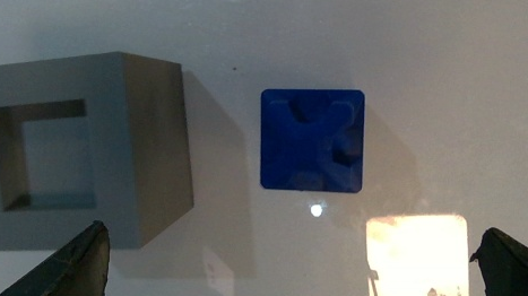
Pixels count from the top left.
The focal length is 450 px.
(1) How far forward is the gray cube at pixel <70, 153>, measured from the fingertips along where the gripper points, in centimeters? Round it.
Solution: 11
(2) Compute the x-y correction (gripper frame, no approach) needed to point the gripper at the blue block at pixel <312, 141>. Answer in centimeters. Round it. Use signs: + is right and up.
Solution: [1, -2]
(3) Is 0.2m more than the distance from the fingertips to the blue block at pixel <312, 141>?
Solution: Yes.
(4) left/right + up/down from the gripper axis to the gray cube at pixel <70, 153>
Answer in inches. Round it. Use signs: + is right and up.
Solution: [-4, -2]
